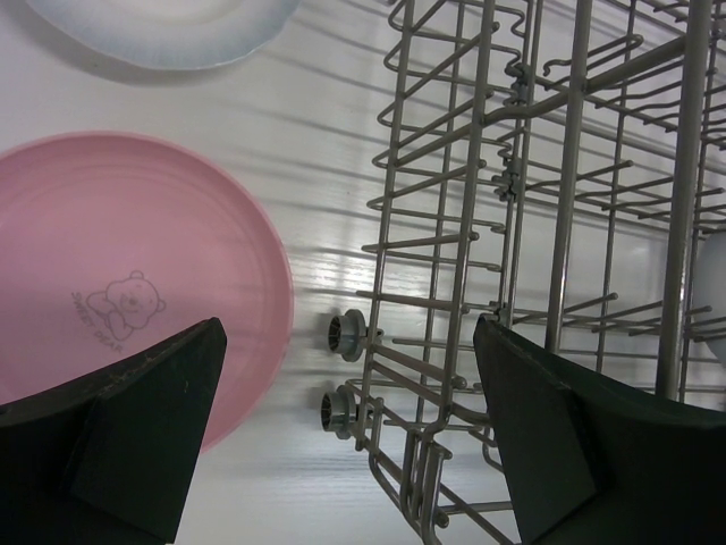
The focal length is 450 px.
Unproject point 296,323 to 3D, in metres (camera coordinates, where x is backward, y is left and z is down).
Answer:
(-0.309, 0.049, 0.035)

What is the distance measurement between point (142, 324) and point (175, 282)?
3.2 centimetres

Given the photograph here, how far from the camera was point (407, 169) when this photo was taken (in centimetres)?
33.0

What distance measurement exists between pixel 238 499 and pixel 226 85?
0.903 ft

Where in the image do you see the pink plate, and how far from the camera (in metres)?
[125,250], 0.268 metres

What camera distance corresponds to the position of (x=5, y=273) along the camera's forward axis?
0.805 feet

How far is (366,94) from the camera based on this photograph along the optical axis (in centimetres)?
33.1

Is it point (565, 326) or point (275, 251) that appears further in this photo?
point (565, 326)

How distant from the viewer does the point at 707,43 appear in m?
0.107

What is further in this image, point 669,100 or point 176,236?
point 669,100

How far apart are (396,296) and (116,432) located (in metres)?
0.250

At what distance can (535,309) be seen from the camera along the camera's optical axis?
0.371 metres

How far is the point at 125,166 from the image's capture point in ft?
0.865

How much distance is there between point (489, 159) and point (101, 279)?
294 mm

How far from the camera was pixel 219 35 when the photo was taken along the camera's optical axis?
28.9 cm

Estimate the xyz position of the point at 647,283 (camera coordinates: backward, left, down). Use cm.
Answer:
(-42.6, -27.1, 1.0)

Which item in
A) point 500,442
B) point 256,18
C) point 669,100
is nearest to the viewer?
point 500,442

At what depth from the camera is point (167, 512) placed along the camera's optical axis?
10.5 centimetres
